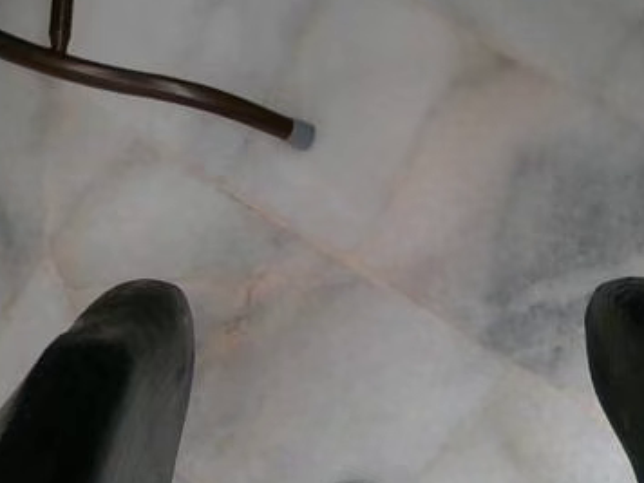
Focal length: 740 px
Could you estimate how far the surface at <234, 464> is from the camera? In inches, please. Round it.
26 inches
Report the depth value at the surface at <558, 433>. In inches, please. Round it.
25 inches
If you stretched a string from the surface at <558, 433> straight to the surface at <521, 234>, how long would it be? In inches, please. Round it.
7 inches
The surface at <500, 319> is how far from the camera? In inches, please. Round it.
26 inches
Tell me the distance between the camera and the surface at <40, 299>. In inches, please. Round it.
28 inches
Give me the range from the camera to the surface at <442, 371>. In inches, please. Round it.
26 inches
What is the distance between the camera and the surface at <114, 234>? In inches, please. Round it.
28 inches
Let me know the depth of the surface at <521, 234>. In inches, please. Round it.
27 inches
